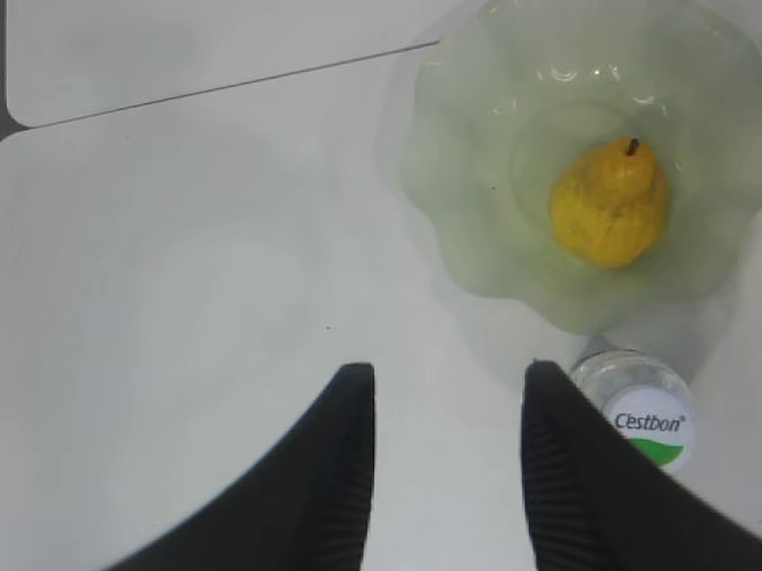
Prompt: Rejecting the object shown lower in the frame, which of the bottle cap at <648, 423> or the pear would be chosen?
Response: the pear

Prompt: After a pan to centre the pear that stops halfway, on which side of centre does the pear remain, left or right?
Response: right

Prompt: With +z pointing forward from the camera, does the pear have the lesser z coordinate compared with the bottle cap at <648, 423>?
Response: no

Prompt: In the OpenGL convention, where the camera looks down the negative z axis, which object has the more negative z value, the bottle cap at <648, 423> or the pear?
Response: the pear

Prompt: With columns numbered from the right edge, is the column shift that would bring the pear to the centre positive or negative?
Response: positive

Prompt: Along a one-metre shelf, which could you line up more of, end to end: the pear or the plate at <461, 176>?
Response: the pear

